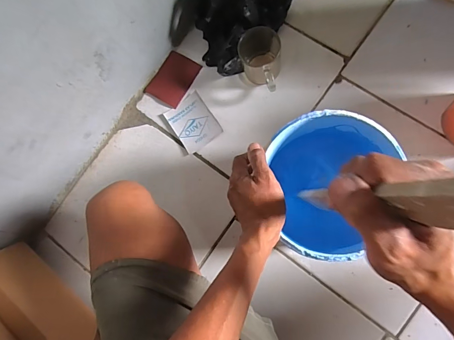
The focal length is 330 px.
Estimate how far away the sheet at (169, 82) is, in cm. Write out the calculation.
Endpoints: (187, 57), (159, 100)
Real size ~ 10.0 cm
Apparent size = sqrt((187 - 159)**2 + (100 - 57)**2) = 51 px
Depth = focal length * real size / apparent size = 330 * 10.0 / 51 = 64.7 cm
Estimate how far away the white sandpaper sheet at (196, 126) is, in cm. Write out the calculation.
Endpoints: (181, 101), (209, 142)
Real size ~ 9.4 cm
Apparent size = sqrt((209 - 181)**2 + (142 - 101)**2) = 50 px
Depth = focal length * real size / apparent size = 330 * 9.4 / 50 = 62.0 cm
